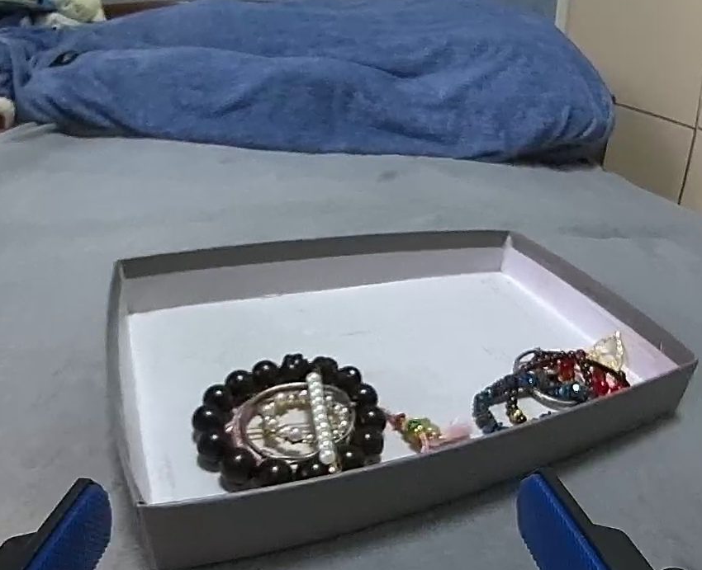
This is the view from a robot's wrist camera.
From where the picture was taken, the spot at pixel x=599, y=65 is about 1676 mm away.
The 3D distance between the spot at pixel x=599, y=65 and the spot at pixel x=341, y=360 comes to 1933 mm.
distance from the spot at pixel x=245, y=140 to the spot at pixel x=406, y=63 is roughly 410 mm
